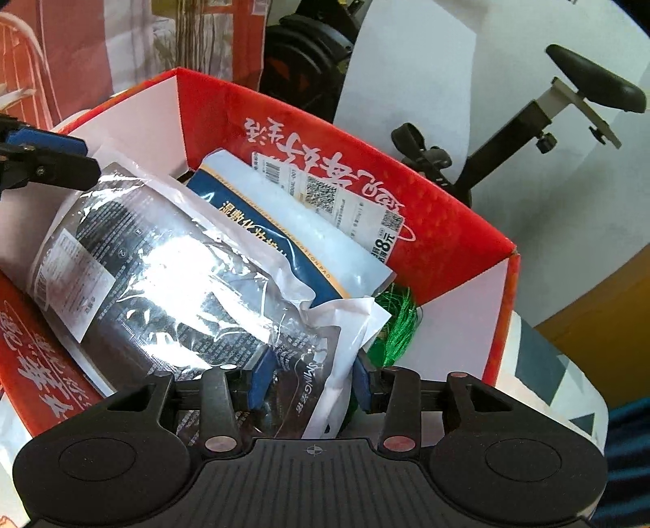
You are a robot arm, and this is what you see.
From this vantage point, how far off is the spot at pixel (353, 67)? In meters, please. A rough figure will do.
0.53 meters, roughly.
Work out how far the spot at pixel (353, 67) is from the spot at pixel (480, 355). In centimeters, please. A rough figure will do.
Best guess: 64 centimeters.
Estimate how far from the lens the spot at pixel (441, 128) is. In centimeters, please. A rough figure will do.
60 centimeters from the camera.
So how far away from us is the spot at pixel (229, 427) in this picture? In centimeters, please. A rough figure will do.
I'd estimate 7 centimeters.
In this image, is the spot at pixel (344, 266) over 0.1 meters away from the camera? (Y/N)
Y.
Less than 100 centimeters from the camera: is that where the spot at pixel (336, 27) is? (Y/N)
Y.
